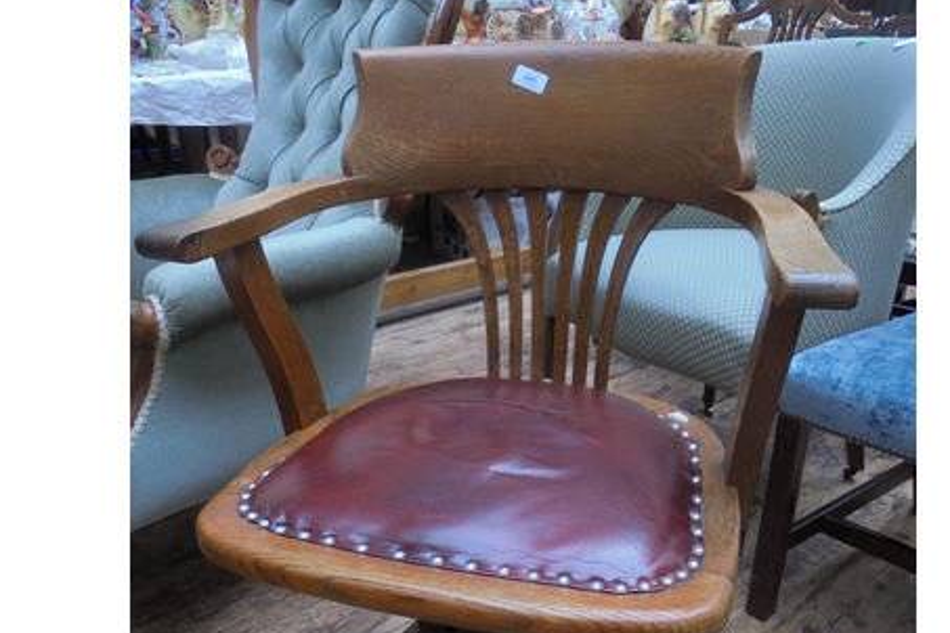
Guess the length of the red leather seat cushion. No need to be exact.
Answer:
approximately 372 millimetres
